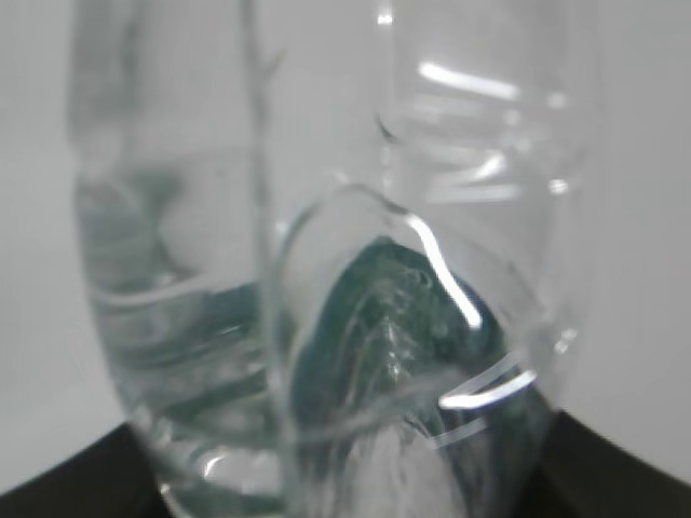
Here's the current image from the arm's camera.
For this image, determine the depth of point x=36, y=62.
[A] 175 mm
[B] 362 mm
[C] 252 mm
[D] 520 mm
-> [C]
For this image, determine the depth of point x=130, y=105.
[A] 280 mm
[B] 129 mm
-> [A]
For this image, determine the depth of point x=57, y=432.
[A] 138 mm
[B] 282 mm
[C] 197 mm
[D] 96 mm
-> [B]
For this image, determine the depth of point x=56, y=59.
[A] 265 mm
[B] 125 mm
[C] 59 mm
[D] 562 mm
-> [A]
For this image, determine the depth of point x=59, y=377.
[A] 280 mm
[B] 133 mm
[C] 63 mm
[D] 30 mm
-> [A]
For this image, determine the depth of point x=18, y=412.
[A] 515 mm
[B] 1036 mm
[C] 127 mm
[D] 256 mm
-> [D]
